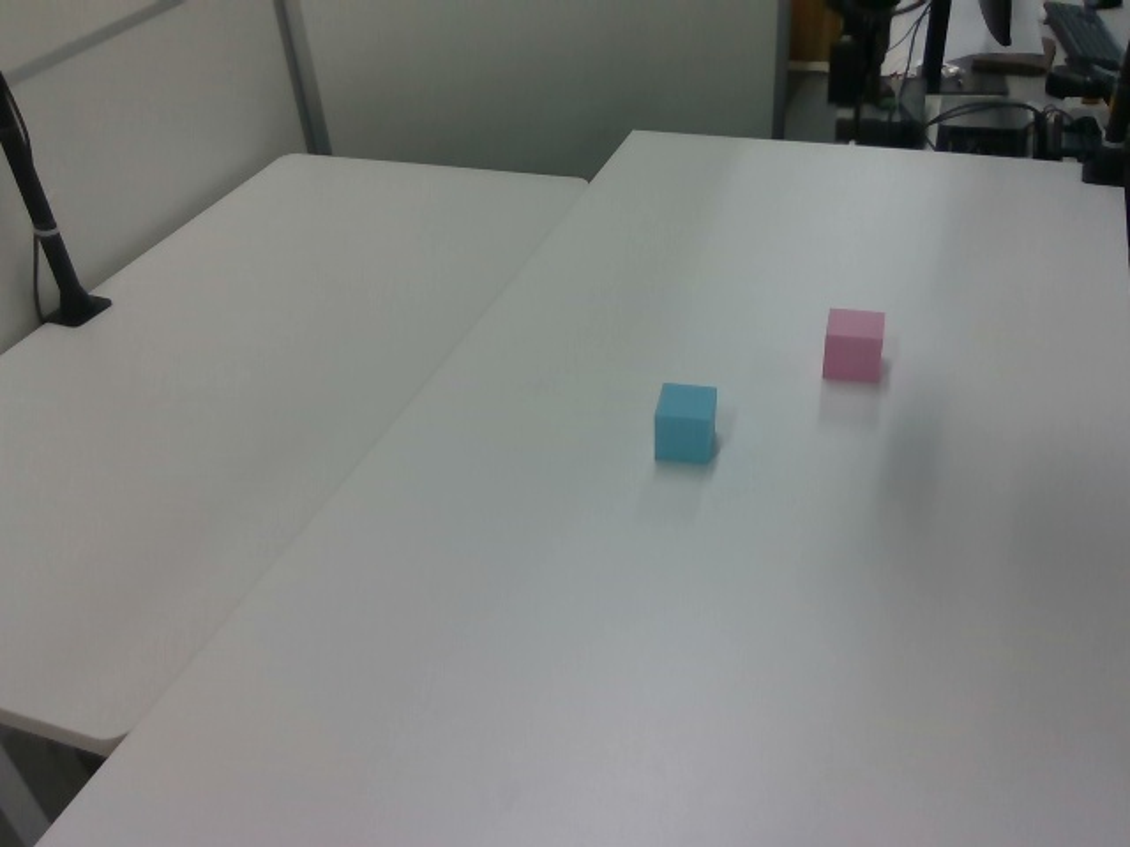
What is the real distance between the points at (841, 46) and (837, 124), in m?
0.080
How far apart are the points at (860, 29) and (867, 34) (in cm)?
1.7
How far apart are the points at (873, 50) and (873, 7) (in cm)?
4.2
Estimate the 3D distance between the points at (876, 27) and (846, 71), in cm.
8.0
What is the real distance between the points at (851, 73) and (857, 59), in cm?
1.3
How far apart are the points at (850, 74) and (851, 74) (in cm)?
0.2
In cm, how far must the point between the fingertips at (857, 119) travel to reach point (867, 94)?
4.4
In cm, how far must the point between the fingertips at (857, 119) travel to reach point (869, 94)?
4.4
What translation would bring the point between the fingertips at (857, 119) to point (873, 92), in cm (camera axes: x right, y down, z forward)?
2.2, -3.3, 2.1
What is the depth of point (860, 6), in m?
0.973
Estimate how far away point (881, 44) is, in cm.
104.5
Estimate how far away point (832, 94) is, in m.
0.996
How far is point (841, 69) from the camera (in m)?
0.981
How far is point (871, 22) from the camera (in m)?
1.004
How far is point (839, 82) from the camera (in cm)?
101.3
